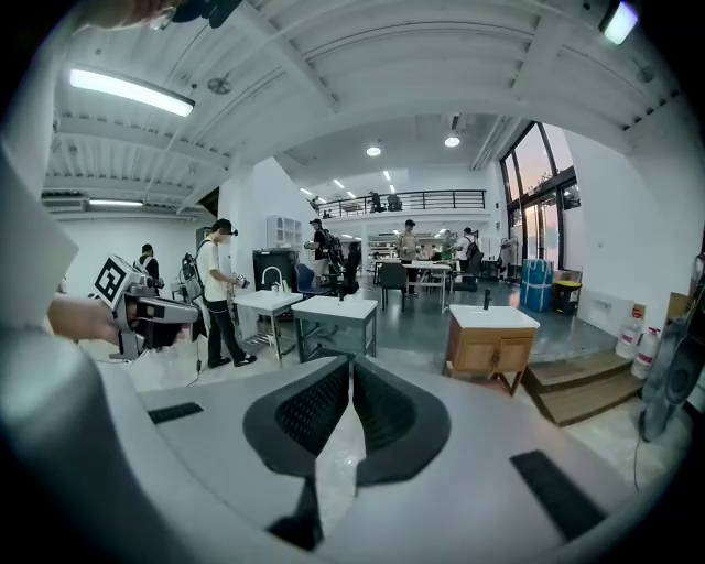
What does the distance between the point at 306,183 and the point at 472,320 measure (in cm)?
784.5

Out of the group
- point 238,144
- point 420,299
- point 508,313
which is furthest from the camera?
point 420,299

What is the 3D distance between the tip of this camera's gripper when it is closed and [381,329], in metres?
2.012

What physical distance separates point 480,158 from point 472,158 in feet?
1.825

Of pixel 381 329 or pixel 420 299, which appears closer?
pixel 381 329

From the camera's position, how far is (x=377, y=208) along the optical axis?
21.727 ft

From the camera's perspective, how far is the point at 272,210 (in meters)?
3.592

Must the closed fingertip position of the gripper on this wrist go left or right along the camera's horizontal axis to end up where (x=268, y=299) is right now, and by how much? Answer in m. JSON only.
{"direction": "left", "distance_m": 0.920}

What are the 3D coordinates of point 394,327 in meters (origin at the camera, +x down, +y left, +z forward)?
(0.649, -0.499, 2.048)

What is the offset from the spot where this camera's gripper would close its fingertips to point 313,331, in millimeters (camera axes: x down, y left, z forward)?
(519, 440, 1581)

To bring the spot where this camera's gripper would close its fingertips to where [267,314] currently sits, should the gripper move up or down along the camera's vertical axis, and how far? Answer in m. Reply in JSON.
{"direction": "down", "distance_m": 0.309}

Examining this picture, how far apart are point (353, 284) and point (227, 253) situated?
226.2cm

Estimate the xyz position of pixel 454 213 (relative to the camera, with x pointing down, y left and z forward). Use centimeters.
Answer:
(-253.1, -391.2, 584.1)

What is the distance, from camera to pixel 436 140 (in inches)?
192.52

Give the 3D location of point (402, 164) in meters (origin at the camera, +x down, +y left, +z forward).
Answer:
(-4.510, -1.880, 5.849)

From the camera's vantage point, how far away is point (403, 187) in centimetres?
648.7

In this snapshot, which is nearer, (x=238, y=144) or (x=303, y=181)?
(x=238, y=144)

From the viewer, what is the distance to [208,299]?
1335mm

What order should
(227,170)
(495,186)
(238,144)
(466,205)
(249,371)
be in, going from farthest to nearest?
(466,205)
(495,186)
(227,170)
(238,144)
(249,371)

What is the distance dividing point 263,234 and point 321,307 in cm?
284.1

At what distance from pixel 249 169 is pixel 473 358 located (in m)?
3.340

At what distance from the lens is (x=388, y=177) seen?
643.3 centimetres

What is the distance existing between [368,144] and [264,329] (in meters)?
7.163

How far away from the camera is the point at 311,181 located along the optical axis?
6.677 metres

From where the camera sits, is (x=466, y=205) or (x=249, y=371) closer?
(x=249, y=371)

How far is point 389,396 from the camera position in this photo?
68mm

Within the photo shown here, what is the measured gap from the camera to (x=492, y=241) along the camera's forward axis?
513.6 cm
